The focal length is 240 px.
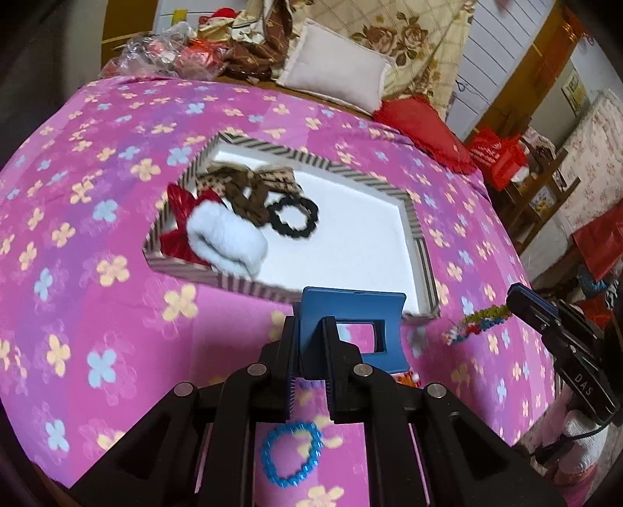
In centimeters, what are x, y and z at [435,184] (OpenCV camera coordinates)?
(31.9, -20.1, 54.0)

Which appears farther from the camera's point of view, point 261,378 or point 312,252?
point 312,252

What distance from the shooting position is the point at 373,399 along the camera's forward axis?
0.207ft

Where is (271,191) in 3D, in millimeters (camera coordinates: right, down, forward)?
(-54, -96, 311)

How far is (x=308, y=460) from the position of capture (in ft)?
0.527

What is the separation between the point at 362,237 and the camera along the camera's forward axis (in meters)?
0.329

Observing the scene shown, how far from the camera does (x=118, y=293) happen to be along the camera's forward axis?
0.180m

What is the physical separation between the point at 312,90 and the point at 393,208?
620mm

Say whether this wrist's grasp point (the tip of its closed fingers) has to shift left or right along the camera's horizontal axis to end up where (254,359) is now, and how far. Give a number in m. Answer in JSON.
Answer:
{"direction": "left", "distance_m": 0.052}

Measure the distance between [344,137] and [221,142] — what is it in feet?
0.898

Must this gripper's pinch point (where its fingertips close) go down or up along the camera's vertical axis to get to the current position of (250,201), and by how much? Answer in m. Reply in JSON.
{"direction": "up", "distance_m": 0.106}

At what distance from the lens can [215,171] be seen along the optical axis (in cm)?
27.0

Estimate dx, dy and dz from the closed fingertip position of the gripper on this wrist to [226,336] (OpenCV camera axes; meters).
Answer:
(-0.078, 0.033, 0.073)

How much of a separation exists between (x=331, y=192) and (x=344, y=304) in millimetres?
267

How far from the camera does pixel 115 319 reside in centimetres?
16.7

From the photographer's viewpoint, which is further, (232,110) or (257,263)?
(232,110)

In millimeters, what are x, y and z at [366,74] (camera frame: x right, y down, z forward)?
(216, -736, 711)

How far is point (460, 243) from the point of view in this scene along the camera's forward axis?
43.1 centimetres

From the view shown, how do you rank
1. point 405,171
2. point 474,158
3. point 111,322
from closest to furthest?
point 111,322 → point 405,171 → point 474,158

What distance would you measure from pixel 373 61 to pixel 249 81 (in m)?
0.524

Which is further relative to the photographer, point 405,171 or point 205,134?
point 405,171

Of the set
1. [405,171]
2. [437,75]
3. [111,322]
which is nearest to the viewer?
[111,322]

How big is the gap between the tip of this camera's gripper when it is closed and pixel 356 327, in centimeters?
13.6

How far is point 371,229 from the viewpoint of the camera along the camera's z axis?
1.131ft

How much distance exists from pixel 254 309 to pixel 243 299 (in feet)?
0.047

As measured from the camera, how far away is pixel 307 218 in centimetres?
31.2

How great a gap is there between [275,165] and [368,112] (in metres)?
0.682
